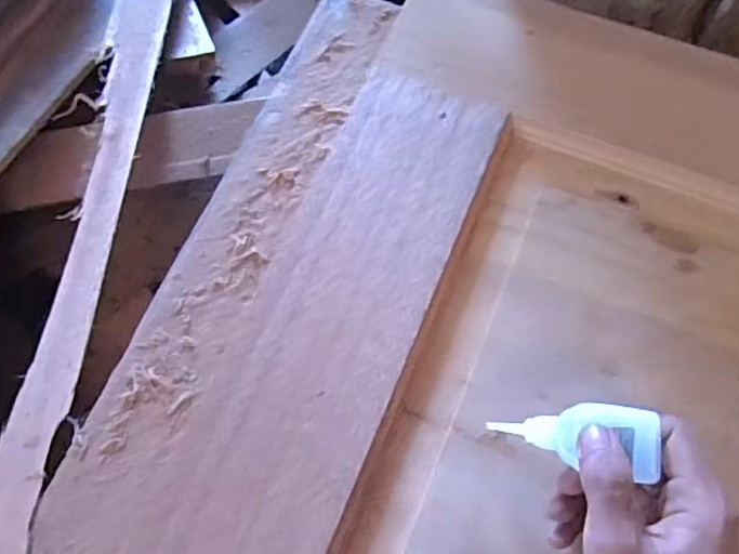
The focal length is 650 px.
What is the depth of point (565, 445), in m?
0.33
